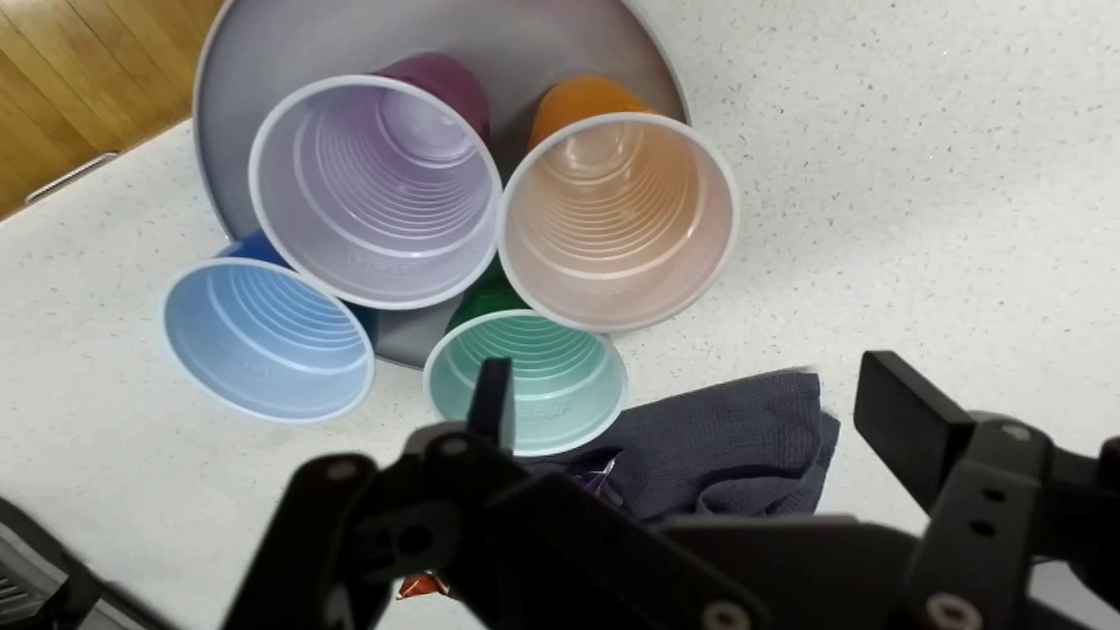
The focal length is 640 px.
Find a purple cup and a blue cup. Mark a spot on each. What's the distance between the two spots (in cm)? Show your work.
Purple cup: pixel (374, 182), depth ≈ 31.3 cm
Blue cup: pixel (269, 339), depth ≈ 32.6 cm
Offset across the image ≈ 9.7 cm
Depth offset = 32.6 − 31.3 = 1.3 cm
Straight-line distance = √(offset across the image² + depth offset²) = √(9.7² + 1.3²) = 9.8 cm
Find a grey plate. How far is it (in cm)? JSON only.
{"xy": [285, 42], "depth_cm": 31.4}
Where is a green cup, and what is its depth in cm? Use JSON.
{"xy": [570, 370], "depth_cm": 33.7}
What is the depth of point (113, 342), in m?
0.433
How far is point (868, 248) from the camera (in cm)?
38.6
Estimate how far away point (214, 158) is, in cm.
34.2
